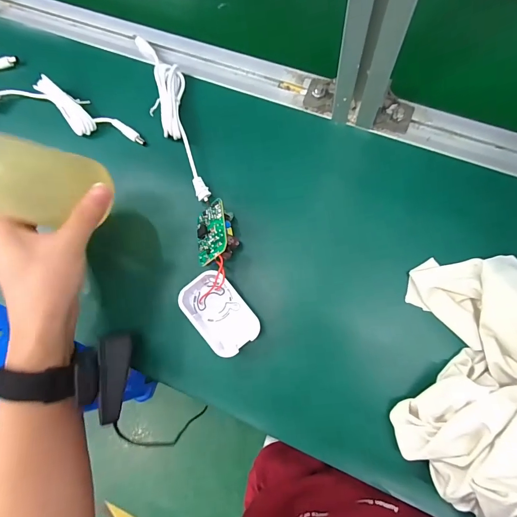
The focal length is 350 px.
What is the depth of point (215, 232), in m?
0.314
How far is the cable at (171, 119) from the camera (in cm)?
35.8
